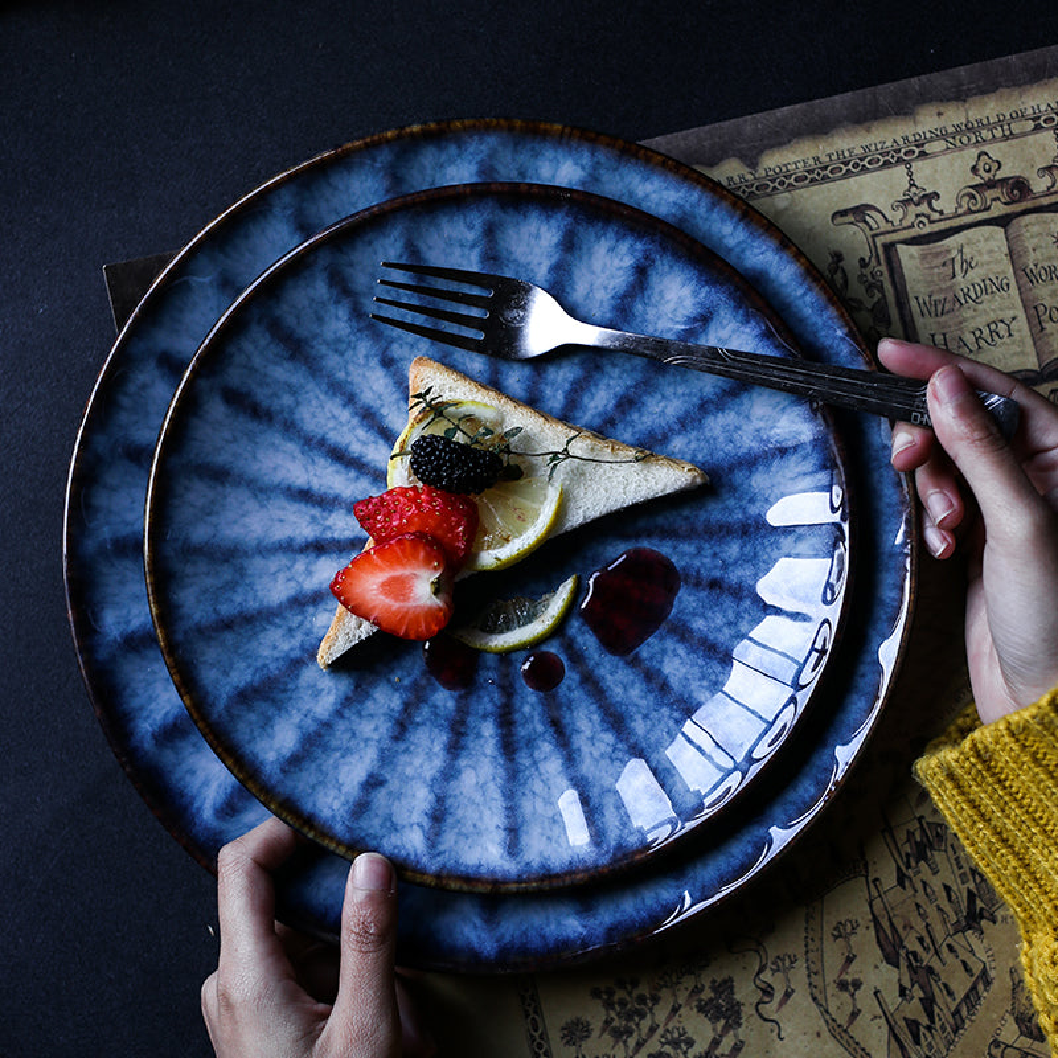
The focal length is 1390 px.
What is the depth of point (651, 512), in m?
0.427
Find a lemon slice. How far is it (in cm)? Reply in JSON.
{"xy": [519, 620], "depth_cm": 42.6}
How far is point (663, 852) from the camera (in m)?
0.404
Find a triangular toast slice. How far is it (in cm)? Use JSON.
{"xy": [575, 476], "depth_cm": 42.6}
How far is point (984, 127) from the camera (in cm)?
46.0
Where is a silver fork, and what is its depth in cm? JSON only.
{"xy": [550, 329], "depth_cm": 42.5}
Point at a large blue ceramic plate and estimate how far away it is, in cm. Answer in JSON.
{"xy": [124, 590], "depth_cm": 43.0}
